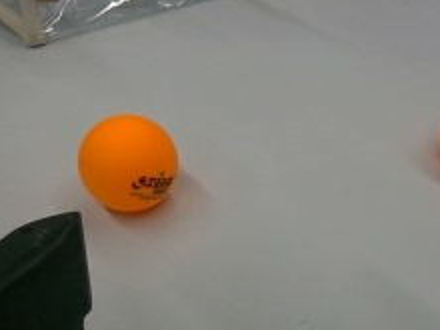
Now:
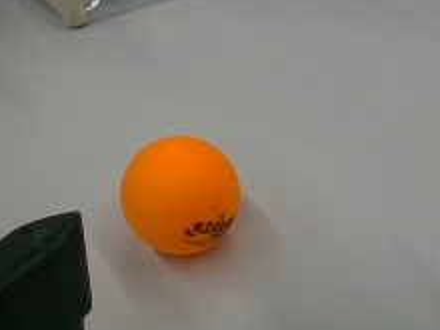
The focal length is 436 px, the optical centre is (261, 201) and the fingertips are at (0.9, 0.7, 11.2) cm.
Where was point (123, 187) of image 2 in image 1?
[79, 157]
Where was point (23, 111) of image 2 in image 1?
out of view
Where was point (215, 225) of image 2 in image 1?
[156, 180]
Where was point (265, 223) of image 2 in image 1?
[201, 189]
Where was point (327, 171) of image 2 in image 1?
[253, 150]
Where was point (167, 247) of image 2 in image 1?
[115, 203]
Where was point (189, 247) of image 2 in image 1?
[135, 202]
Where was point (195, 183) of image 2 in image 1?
[139, 148]
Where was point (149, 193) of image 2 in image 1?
[100, 157]
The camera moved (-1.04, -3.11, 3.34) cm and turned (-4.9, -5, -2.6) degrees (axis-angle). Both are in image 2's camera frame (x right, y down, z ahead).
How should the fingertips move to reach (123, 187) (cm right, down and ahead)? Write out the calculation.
In image 1: (79, 157)
Lens distortion: small
Without the rotation = (79, 157) rotated by (4.9, 5, 2.6) degrees = (123, 114)
Shift in y = 114 - 187 = -73 px
Pixels from centre = 114 - 201 = -87 px
Depth = (focal length * move down - pixels from centre * move ahead) / shift = (436 * (-3.11) - (-87) * 3.34) / (-73) = (-1355.96 - (-290.58)) / (-73) = -1065.38 / (-73) = 14.6 cm
Right of the camera = (x - centre x) * depth / focal length = (123 - 261) * 14.6 / 436 = -4.6 cm
Down from the camera = (y - centre y) * depth / focal length = (187 - 201) * 14.6 / 436 = -0.5 cm
Offset = (right, down, depth) - fingertips = (-4.6, -0.5, 14.6) - (0.9, 0.7, 11.2) = (-5.5, -1.2, 3.4) cm
Between the fingers? no
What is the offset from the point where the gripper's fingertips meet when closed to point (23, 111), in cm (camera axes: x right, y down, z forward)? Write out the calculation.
In image 1: out of view, so can't triangulate
Depth ~ 20.6 cm
Right of the camera = (x - centre x) * depth / focal length = (23 - 261) * 20.6 / 436 = -11.2 cm
Down from the camera = (y - centre y) * depth / focal length = (111 - 201) * 20.6 / 436 = -4.3 cm
Offset = (right, down, depth) - fingertips = (-11.2, -4.3, 20.6) - (0.9, 0.7, 11.2) = (-12.1, -5.0, 9.4) cm
Between the fingers? no
